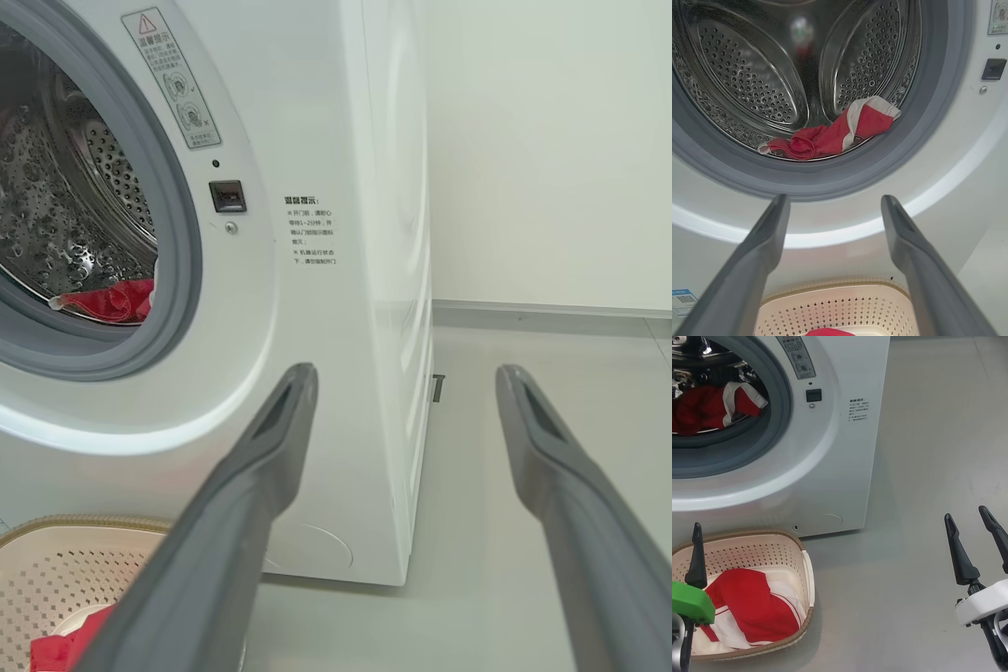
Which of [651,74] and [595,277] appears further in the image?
[595,277]

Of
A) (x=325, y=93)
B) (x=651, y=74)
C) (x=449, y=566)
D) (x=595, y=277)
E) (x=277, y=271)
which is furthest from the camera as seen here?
(x=595, y=277)

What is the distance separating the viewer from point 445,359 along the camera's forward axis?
0.919 metres

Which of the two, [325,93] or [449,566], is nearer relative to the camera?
[325,93]

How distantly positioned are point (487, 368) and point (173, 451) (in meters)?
0.618

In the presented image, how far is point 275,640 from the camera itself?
49.7cm

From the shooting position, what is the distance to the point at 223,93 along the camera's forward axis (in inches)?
11.29

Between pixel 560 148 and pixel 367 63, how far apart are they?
0.590 meters

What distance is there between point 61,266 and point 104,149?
0.211 m

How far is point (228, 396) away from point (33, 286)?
0.286m

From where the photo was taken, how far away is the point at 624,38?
0.634m

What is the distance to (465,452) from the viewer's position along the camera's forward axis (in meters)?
0.700

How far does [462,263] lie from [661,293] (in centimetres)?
38.1

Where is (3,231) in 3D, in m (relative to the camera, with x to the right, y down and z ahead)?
(-0.419, -0.131, 0.630)

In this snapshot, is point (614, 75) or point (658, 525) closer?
point (658, 525)

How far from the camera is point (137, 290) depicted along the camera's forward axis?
0.542 meters

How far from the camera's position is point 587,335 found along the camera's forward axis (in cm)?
93.2

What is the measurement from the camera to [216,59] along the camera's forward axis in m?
0.264

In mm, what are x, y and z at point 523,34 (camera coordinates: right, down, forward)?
(275, -444, 671)

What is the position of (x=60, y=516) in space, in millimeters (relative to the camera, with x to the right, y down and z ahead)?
(-295, 194, 511)

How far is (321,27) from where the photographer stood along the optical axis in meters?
0.245

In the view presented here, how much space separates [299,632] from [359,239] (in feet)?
1.458

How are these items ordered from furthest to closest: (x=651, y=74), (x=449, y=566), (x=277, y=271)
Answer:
(x=651, y=74) → (x=449, y=566) → (x=277, y=271)
